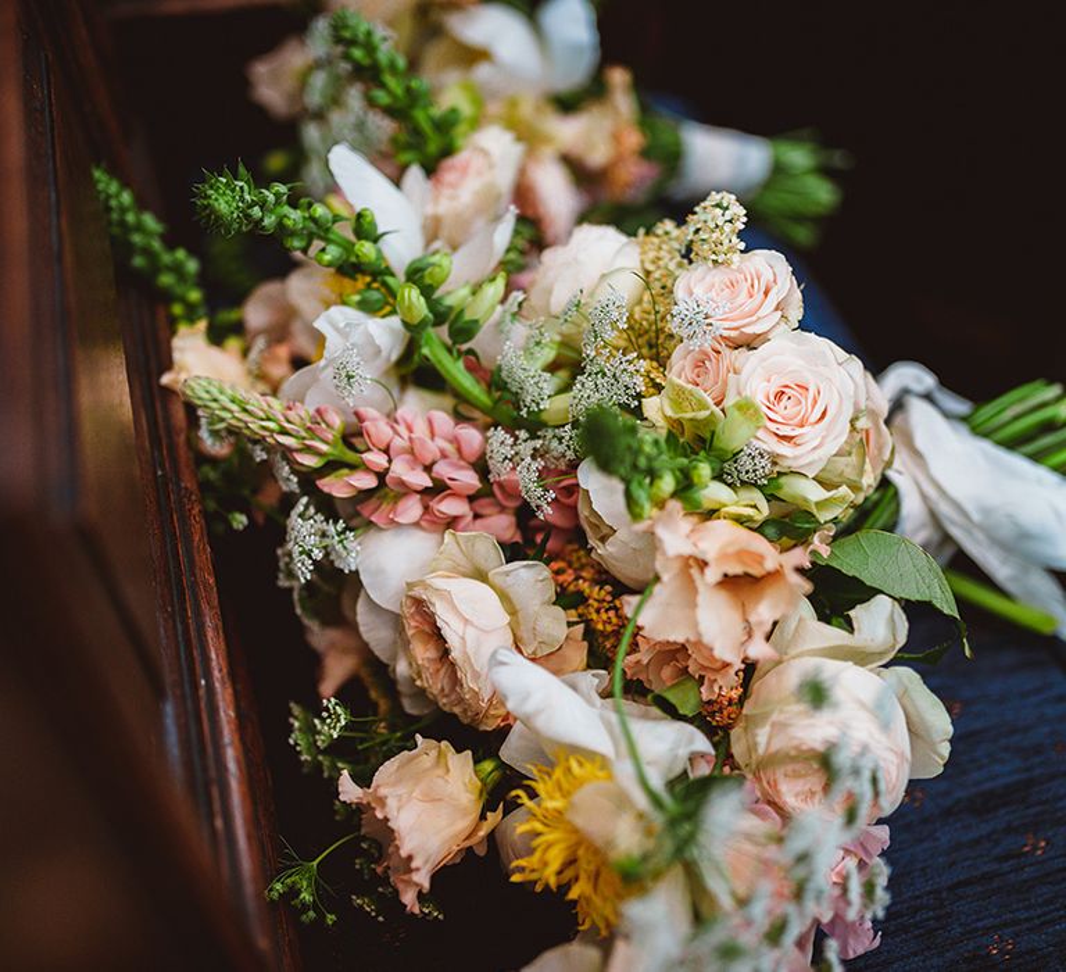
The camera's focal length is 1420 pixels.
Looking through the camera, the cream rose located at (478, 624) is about 53 cm away.
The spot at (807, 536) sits 53 cm from the camera.
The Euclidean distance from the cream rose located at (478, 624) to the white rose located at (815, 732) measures 13 cm.
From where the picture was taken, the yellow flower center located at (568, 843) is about 48 cm away.
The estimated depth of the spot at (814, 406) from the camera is 52 cm.
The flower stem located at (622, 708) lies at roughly 48 cm from the camera.
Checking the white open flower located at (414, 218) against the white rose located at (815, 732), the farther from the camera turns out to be the white open flower.
